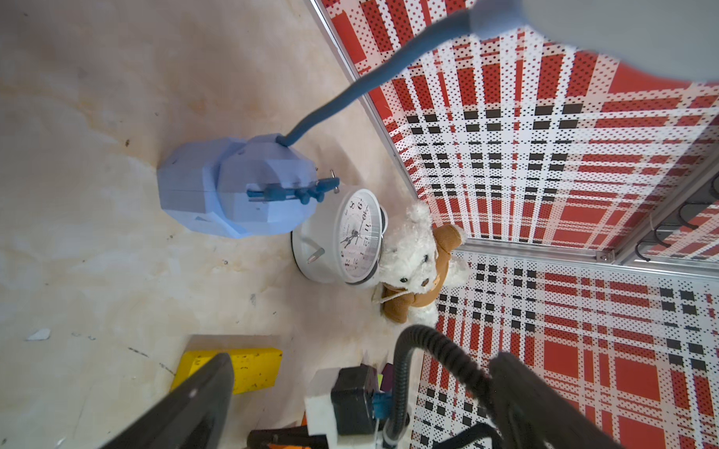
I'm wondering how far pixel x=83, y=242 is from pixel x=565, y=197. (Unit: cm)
70.2
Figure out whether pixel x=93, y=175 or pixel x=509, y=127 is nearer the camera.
pixel x=93, y=175
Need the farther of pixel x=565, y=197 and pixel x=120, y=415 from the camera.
pixel x=565, y=197
